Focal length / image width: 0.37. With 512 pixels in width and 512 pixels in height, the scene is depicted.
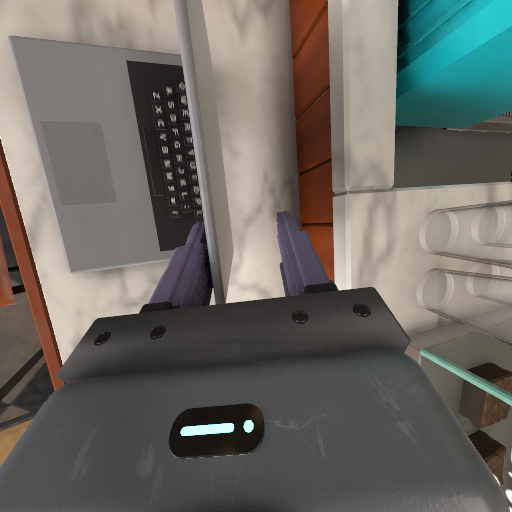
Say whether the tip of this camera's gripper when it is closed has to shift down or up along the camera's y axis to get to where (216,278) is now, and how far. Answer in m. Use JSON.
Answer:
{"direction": "down", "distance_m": 0.029}

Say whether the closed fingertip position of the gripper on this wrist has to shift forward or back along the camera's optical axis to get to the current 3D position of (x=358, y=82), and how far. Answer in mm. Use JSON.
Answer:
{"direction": "forward", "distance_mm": 63}

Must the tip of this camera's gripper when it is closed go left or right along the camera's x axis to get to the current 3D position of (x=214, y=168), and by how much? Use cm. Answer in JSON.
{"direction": "left", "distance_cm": 2.1}

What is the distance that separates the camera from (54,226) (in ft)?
0.920

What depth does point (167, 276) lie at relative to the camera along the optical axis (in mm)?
100

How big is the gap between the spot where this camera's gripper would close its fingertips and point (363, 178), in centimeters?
16.9

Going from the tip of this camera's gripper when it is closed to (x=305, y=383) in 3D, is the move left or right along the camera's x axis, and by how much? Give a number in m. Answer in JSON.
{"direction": "right", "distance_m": 0.019}

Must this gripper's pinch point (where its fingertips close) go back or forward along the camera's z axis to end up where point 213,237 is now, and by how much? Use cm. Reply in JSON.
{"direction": "back", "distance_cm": 4.1}

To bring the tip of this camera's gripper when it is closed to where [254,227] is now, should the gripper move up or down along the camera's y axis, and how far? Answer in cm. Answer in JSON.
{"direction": "up", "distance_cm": 3.3}

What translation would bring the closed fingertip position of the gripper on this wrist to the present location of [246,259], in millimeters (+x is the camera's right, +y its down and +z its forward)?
(-8, 22, 212)

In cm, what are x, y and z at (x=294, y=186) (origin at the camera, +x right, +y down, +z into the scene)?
(6.9, -12.4, 37.1)

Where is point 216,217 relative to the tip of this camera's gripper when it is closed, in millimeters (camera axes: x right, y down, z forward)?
(-15, -7, -30)

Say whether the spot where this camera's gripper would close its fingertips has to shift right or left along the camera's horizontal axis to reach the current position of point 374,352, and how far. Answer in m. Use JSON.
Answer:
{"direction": "right", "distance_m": 0.037}

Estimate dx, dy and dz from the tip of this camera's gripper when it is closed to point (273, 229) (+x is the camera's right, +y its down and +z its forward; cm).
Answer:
(3.9, -3.1, 21.8)

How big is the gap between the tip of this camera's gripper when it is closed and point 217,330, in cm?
9.9

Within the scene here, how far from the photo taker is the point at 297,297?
0.220ft

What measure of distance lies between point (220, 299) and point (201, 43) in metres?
0.184

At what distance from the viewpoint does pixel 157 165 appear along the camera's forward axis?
29.0 cm

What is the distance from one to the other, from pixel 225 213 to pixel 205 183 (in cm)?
11.3

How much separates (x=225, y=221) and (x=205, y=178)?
0.098 metres
